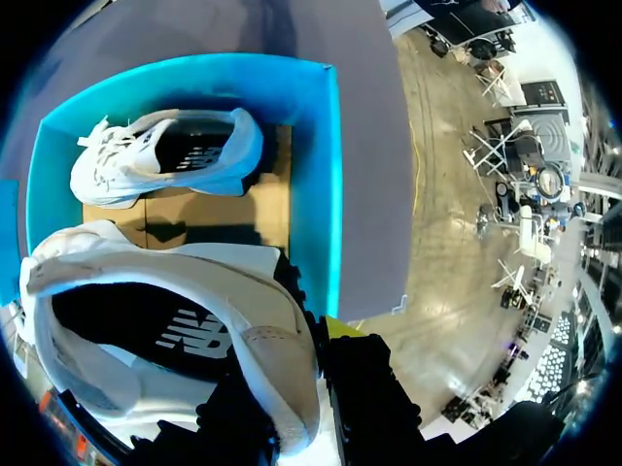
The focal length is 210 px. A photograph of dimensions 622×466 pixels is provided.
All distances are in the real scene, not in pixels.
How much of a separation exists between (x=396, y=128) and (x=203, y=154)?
0.330 m

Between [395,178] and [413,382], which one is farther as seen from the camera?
[413,382]

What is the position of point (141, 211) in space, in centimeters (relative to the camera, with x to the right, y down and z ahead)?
(-23.4, -3.7, 21.4)

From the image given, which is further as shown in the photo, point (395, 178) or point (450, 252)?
point (450, 252)

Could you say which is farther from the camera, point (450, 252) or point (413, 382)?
point (413, 382)

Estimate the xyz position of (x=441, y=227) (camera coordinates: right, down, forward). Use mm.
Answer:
(1120, -84, 1483)

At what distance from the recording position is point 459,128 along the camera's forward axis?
145.0 cm

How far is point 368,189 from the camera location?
1.056ft

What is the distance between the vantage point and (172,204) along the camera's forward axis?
22.9 centimetres

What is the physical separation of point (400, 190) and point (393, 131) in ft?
0.375

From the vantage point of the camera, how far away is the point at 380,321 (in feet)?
4.652

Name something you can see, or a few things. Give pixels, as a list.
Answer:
- white logo (195, 335)

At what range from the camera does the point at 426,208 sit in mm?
1390

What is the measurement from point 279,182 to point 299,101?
11.3 centimetres

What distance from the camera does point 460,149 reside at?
147.3cm

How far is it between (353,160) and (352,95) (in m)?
0.125

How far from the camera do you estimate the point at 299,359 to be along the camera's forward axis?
0.066 metres

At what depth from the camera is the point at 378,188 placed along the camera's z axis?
327 millimetres
